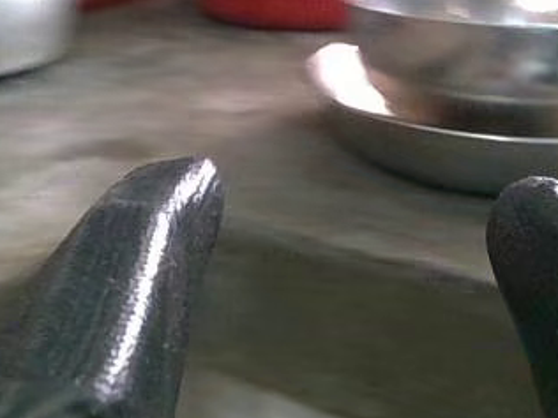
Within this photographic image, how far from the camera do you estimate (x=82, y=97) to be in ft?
1.339

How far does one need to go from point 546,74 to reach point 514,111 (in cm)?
1.9

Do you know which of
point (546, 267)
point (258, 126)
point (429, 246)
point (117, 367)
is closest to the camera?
point (117, 367)

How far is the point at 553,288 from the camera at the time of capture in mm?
83

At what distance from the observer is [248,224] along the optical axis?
0.270m

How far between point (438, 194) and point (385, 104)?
1.71 inches

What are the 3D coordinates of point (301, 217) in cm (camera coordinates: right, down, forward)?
(0.9, 0.2, 27.0)

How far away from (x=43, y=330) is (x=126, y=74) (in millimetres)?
410

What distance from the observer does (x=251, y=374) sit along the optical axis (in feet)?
0.987

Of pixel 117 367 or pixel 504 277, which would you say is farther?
pixel 504 277

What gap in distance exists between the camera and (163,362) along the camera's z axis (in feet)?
0.233

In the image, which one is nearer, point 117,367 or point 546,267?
point 117,367

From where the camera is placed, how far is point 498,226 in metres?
0.103

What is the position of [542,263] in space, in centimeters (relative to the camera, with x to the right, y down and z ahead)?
(3.2, 0.7, 8.7)

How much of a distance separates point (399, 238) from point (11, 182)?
16.4cm

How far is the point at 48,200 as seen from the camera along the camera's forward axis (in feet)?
0.947

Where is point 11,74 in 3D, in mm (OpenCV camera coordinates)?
(-167, -85, 446)

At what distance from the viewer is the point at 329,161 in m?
0.316

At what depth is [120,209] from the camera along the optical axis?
80 millimetres

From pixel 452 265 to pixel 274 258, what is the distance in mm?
65

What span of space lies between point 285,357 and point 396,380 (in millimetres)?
46

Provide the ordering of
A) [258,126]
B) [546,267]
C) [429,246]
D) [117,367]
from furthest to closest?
1. [258,126]
2. [429,246]
3. [546,267]
4. [117,367]

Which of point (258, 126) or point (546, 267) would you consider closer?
point (546, 267)
